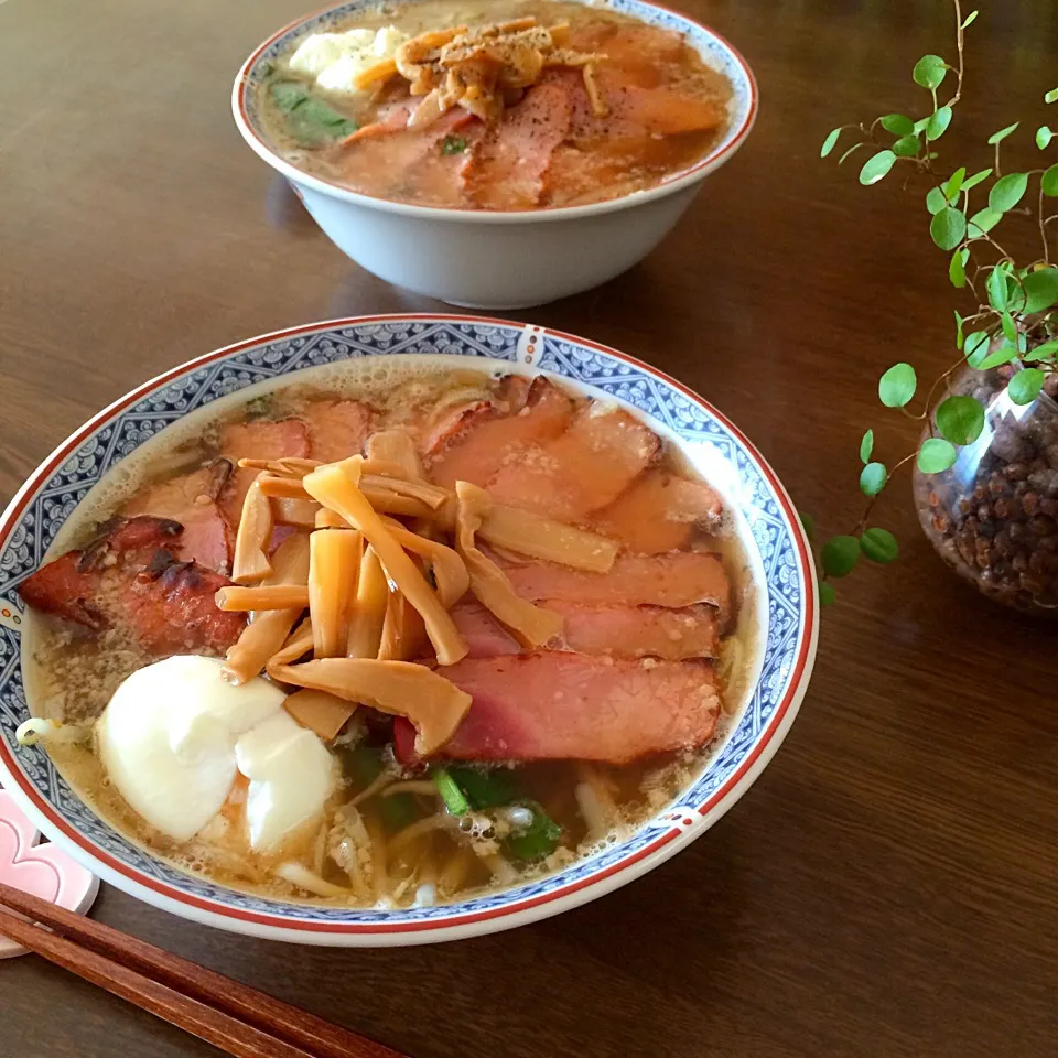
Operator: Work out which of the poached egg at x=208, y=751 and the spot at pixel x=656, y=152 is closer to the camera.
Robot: The poached egg at x=208, y=751
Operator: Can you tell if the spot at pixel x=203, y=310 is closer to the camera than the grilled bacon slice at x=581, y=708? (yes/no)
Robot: No
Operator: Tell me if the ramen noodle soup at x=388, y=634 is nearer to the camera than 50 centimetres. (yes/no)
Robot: Yes
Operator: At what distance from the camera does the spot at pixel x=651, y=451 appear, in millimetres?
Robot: 434 millimetres
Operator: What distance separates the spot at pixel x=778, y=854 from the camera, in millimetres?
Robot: 372 millimetres
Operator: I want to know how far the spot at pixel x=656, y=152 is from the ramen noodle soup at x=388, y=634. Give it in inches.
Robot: 9.2 inches
